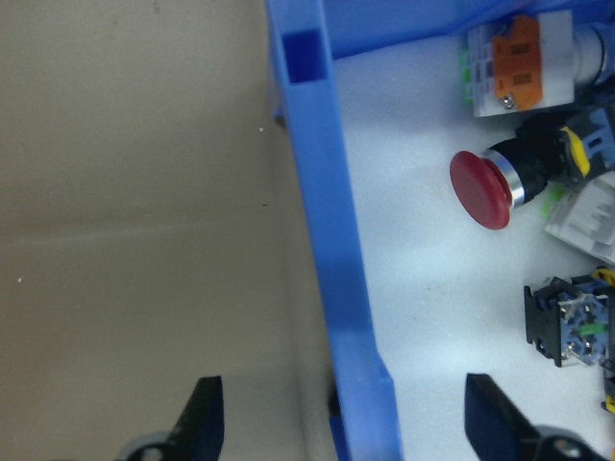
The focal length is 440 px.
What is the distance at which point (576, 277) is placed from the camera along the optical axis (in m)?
0.268

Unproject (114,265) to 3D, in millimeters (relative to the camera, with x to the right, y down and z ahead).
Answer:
(-110, 20, 248)

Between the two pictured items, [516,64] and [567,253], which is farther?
[567,253]

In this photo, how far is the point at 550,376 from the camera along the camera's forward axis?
28.1 cm

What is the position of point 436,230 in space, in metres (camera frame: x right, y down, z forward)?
(0.073, 0.001, 0.258)

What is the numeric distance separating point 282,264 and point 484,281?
0.122 metres

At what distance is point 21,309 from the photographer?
0.248 m

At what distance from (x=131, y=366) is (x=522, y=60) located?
0.888ft

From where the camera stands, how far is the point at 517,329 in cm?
27.4

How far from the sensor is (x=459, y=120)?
0.248 meters

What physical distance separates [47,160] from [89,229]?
4.1 cm

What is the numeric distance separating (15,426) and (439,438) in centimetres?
25.7

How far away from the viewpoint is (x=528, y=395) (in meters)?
0.280

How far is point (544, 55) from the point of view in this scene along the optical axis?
21.9cm

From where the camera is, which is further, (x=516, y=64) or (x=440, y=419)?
(x=440, y=419)

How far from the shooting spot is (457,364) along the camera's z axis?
0.898 feet
